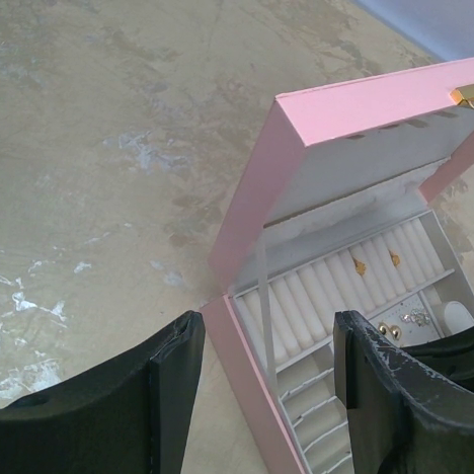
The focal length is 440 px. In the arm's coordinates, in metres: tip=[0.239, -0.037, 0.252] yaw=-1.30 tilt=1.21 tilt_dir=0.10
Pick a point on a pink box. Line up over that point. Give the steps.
Pink box: pixel (316, 212)
Spot straight below the gripper: (162, 367)
Error right in the picture ≈ 0.077 m
Error up in the picture ≈ 0.103 m
Picture right, in the arm's axes = (cos(yaw), sin(yaw)) = (cos(-1.30), sin(-1.30)) = (0.267, -0.964)
Picture up, in the arm's axes = (-sin(yaw), cos(yaw)) = (0.964, 0.267)
Move = error right × picture right + error up × picture up = 0.077 × (0.267, -0.964) + 0.103 × (0.964, 0.267) = (0.120, -0.047) m
New position = tip + move = (0.239, -0.037) + (0.120, -0.047) = (0.359, -0.084) m
Length of the move = √(0.120² + (-0.047)²) = 0.129 m
Lined up before moving (within 0.02 m)? 0.129 ≥ 0.02, so no
